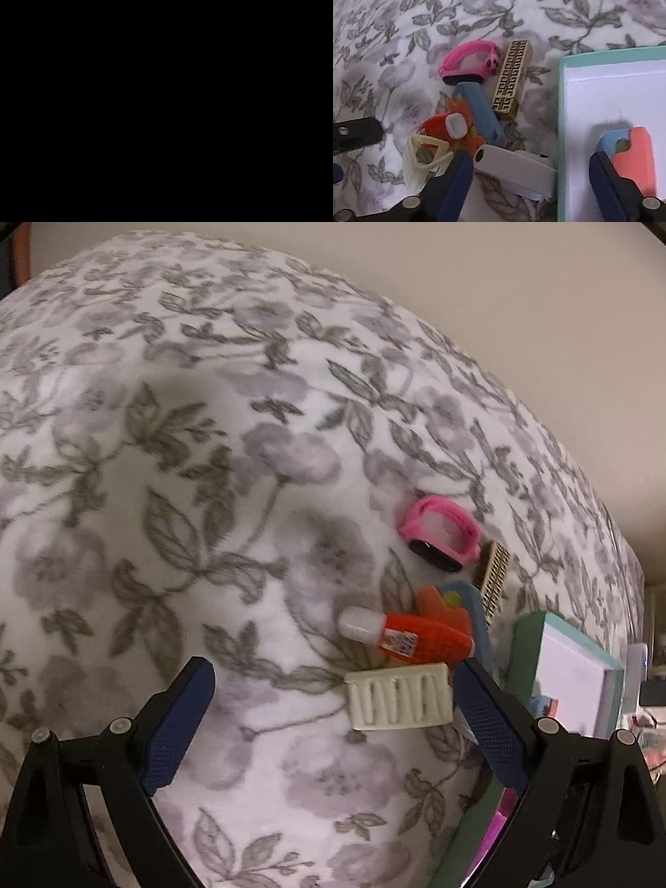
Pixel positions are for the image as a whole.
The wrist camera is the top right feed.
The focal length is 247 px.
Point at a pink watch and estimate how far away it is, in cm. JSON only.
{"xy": [470, 60], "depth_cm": 26.3}
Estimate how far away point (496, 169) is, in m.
0.150
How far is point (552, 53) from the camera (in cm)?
24.0
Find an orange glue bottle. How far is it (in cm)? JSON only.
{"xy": [452, 128], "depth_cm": 17.8}
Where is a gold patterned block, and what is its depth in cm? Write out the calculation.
Pixel: (512, 84)
Edge pixels: (498, 76), (523, 82)
Size in the image = √((523 - 498)² + (82 - 76)²) = 26 px
True size ≈ 2.4 cm
Distance from the camera = focal length × true size / size in the image = 247 × 2.4 / 26 = 22.8 cm
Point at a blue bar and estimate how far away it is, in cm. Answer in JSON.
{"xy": [484, 116], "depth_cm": 18.7}
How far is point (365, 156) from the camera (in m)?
0.232
